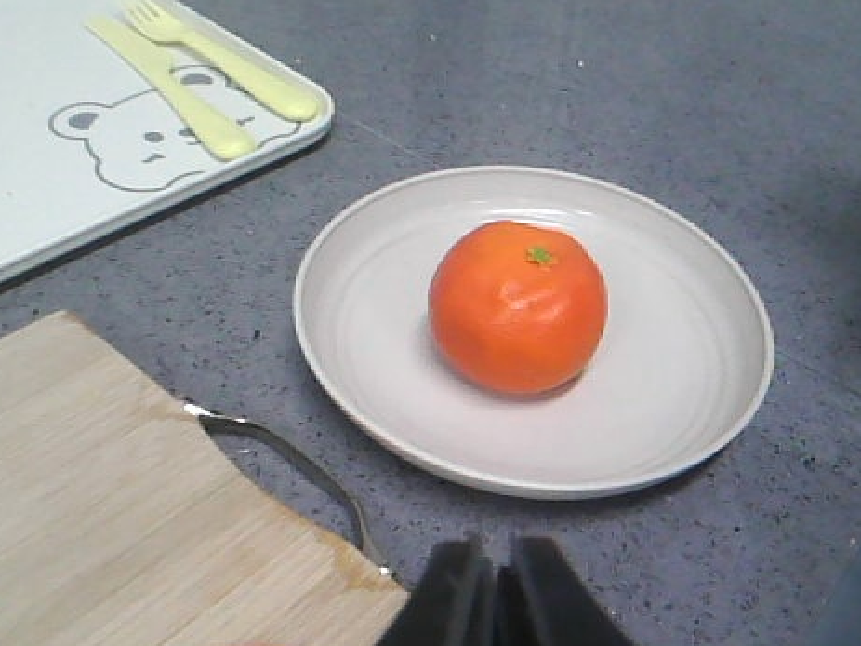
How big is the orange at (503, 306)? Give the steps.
True size ~ 7.0 cm
Opposite edges: (429, 291), (602, 326)
Size in the image = sqrt((602 - 429)**2 + (326 - 291)**2) = 177 px
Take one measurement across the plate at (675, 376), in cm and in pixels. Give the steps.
True size ~ 19.6 cm
Opposite edges: (295, 289), (769, 376)
Size in the image = sqrt((769 - 295)**2 + (376 - 289)**2) = 482 px
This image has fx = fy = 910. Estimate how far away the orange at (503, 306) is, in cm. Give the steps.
Depth = focal length * true size / size in the image = 910 * 7.0 / 177 = 36.0 cm
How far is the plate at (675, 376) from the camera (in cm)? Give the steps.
Depth = focal length * true size / size in the image = 910 * 19.6 / 482 = 37.0 cm
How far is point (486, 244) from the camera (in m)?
0.36
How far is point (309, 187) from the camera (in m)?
0.47
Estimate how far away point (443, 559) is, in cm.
11.5
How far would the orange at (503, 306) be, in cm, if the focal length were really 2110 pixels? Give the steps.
Depth = focal length * true size / size in the image = 2110 * 7.0 / 177 = 83.4 cm
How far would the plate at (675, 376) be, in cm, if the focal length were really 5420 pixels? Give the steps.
Depth = focal length * true size / size in the image = 5420 * 19.6 / 482 = 220.4 cm
